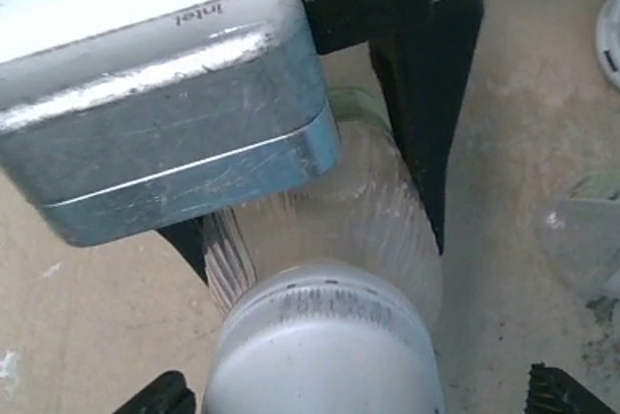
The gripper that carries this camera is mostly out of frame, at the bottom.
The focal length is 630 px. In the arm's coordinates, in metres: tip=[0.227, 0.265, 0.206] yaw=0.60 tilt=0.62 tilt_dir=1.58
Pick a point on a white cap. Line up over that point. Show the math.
White cap: pixel (325, 400)
Spot straight below the gripper: (361, 403)
Offset right in the image ≈ -0.007 m
Offset up in the image ≈ 0.001 m
Image right, in the arm's axes = (cos(yaw), sin(yaw)) = (cos(0.60), sin(0.60)) = (0.825, 0.565)
Image up, in the arm's axes = (-sin(yaw), cos(yaw)) = (-0.565, 0.825)
Move = offset right × image right + offset up × image up = -0.007 × (0.825, 0.565) + 0.001 × (-0.565, 0.825) = (-0.006, -0.003) m
New position = tip + move = (0.227, 0.265) + (-0.006, -0.003) = (0.221, 0.262) m
Distance to move = √((-0.006)² + (-0.003)²) = 0.007 m
Lined up to begin with (within 0.02 m)? 0.007 < 0.02, so yes
